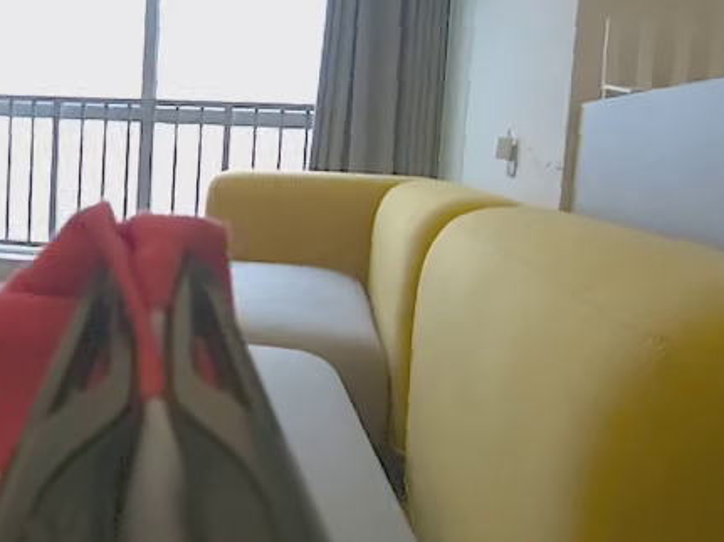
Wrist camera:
So how far away from us is pixel x=318, y=148 in this picture, in metres?
Around 3.54 metres.
Out of pixel x=311, y=309 and pixel x=224, y=41, which one is the farther away?
Pixel x=224, y=41.
Is it pixel x=229, y=20 or pixel x=575, y=108 that's closer to the camera?
Pixel x=575, y=108.
Camera-to-pixel x=462, y=150 range, in metres?
Around 3.02 metres.
Kindly provide the distance between pixel x=639, y=467 and pixel x=224, y=41. I need it in metres.
Around 3.21 metres.
quick q: pixel x=639, y=467 under 0.5 metres from the cam? Yes or no?
No.
I'd like to know the distance between pixel x=462, y=150 and pixel x=318, y=148. I need it in metres.
Around 0.73 metres.
